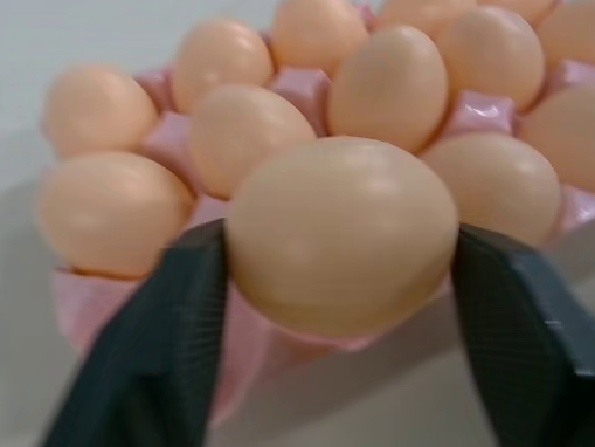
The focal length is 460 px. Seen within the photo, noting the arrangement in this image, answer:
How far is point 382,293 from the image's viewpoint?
85 millimetres

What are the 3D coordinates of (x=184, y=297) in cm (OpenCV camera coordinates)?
(-1.7, 1.1, 7.0)

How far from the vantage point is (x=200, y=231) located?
96mm

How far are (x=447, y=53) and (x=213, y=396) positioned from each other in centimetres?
12.9

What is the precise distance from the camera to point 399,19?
180 millimetres

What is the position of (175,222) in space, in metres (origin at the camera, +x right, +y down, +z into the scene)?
(-0.034, 0.000, 0.132)

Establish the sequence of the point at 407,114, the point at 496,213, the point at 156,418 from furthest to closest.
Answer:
the point at 407,114, the point at 496,213, the point at 156,418

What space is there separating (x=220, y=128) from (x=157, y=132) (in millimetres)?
35

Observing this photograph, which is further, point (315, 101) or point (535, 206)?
point (315, 101)

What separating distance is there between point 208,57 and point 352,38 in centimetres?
5.3

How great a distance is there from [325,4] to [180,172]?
3.24 inches

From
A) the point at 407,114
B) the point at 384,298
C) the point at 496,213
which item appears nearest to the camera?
the point at 384,298

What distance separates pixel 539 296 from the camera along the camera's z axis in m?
0.067

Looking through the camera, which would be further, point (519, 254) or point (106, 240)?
point (106, 240)

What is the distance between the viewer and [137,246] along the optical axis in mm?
125

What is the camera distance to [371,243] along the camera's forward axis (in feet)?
0.272

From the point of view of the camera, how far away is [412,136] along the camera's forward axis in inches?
5.58

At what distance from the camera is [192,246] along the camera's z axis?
82mm

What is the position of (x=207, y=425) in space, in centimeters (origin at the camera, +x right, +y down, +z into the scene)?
(-1.5, 3.3, 7.6)

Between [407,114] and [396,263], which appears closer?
[396,263]

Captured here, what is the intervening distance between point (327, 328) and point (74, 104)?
11.9 cm

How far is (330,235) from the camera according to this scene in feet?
0.271

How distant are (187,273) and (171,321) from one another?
10 mm
